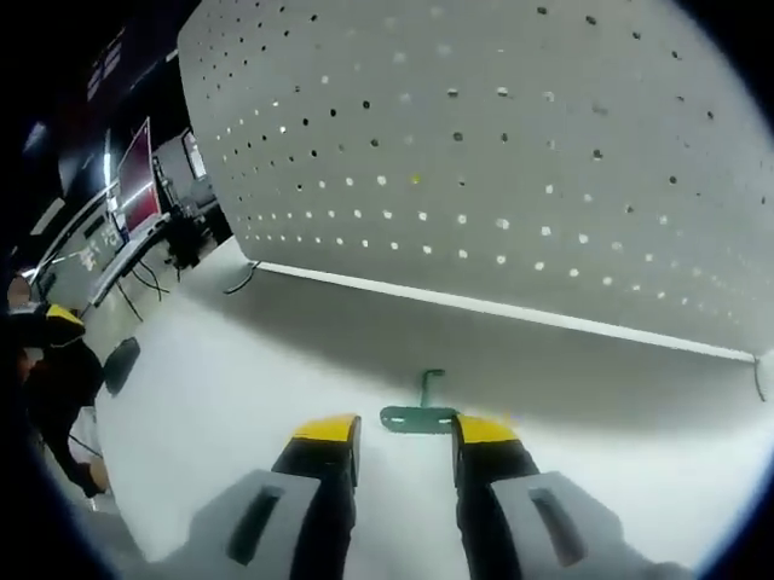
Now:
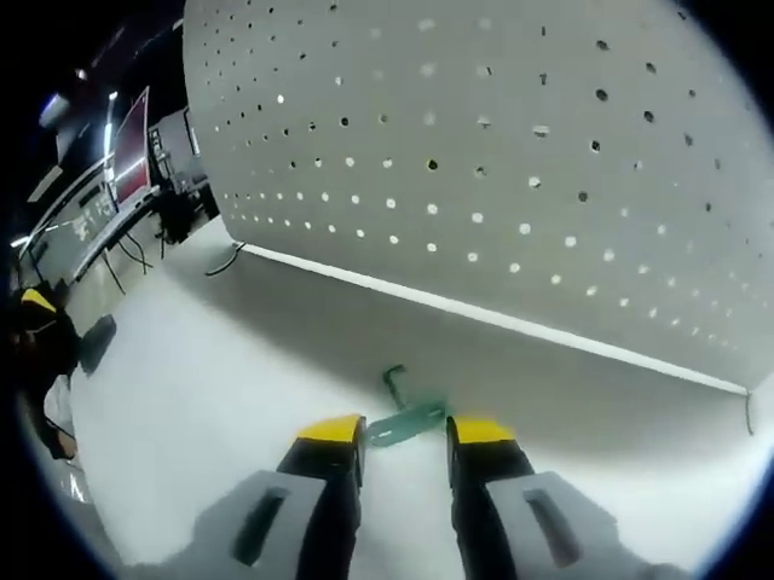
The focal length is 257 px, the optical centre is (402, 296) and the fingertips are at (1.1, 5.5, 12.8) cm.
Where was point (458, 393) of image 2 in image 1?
[477, 385]
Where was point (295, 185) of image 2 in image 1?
[303, 204]
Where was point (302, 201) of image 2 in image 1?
[311, 218]
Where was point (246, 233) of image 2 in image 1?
[259, 252]
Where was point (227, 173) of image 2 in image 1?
[238, 197]
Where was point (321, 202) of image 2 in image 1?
[328, 218]
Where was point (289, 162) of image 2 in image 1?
[296, 184]
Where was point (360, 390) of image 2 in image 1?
[388, 386]
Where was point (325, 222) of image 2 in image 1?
[333, 236]
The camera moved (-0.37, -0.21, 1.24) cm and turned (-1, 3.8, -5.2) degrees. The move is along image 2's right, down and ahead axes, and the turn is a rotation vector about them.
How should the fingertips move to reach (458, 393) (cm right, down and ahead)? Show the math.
Same point in image 1: (477, 385)
Lens distortion: too large to triangulate
Estimated depth ≈ 13.8 cm
Right of the camera ≈ 3.2 cm
Down from the camera ≈ 5.5 cm
Offset = (right, down, depth) - fingertips = (3.2, 5.5, 13.8) - (1.1, 5.5, 12.8) = (2.1, 0.0, 1.0) cm
Would closing now pinch that exact spot? maybe
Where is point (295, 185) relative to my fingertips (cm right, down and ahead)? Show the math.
Same point in image 1: (303, 204)
Lens distortion: too large to triangulate
Estimated depth ≈ 16.5 cm
Right of the camera ≈ -7.9 cm
Down from the camera ≈ -8.3 cm
Offset = (right, down, depth) - fingertips = (-7.9, -8.3, 16.5) - (1.1, 5.5, 12.8) = (-9.0, -13.8, 3.7) cm
Would closing now pinch that exact spot? no
